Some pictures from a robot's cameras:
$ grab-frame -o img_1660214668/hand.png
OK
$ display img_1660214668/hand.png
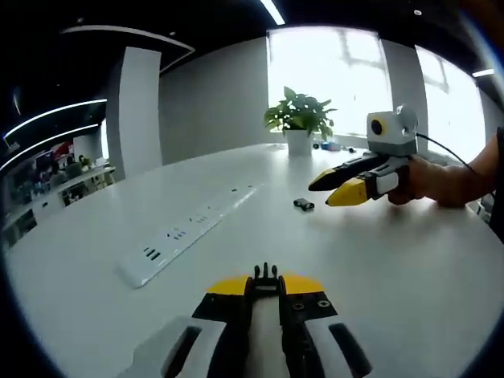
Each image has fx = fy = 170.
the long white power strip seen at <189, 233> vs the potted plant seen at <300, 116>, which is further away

The potted plant.

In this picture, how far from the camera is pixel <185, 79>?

91.3 inches.

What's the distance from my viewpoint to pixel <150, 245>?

6.3 inches.

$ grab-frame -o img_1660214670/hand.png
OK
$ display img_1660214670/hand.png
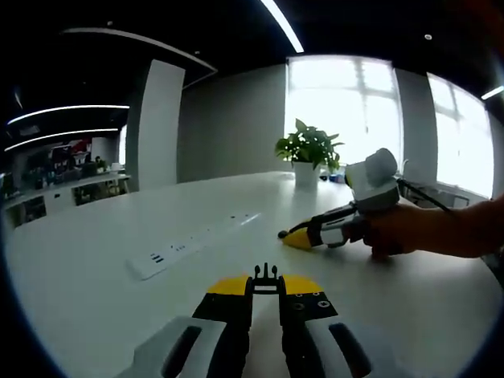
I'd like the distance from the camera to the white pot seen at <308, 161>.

32.2 inches.

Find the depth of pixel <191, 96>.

111.8 inches.

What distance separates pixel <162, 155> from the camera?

84.3 inches.

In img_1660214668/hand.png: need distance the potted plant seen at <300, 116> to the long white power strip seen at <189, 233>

28.5 inches.

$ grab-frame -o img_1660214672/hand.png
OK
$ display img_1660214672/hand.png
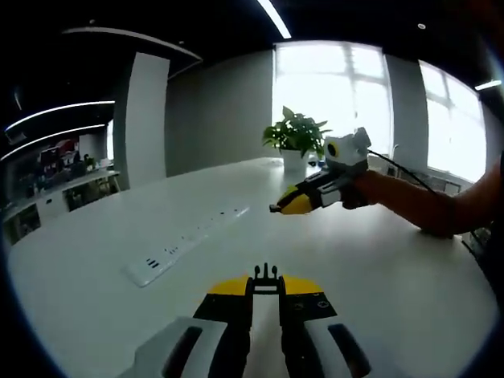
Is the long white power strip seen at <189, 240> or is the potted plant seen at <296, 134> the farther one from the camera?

The potted plant.

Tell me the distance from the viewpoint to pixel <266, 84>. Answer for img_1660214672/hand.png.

81.4 inches.

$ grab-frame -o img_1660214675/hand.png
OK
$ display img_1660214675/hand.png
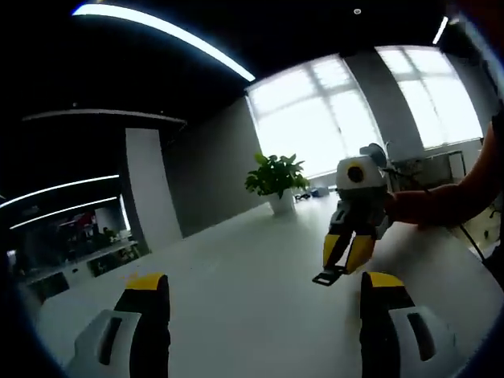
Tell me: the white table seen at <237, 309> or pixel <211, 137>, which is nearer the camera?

The white table seen at <237, 309>.

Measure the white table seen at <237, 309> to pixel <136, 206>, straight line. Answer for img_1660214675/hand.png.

94.5 inches.

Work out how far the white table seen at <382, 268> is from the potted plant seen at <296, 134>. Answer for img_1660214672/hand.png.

28.4 inches.

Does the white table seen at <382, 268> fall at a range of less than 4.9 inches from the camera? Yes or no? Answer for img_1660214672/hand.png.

No.

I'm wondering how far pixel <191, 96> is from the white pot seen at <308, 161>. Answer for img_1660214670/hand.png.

118.6 inches.

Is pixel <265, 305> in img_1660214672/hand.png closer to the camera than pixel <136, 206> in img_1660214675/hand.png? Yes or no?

Yes.

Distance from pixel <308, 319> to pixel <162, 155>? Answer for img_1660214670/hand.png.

98.9 inches.

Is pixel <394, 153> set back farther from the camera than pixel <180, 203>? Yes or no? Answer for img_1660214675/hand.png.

No.

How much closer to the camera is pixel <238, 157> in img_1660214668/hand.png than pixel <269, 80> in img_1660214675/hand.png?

60.6 inches.

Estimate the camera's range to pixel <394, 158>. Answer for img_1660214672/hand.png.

60.0 inches.

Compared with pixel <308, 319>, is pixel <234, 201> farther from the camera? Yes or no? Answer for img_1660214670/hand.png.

Yes.

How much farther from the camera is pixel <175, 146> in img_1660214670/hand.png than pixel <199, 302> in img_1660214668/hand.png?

87.7 inches.

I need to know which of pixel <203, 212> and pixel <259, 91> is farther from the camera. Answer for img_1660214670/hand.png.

Pixel <259, 91>.

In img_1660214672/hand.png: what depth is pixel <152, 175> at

82.4 inches.

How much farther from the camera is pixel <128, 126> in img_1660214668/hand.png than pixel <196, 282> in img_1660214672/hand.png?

57.9 inches.

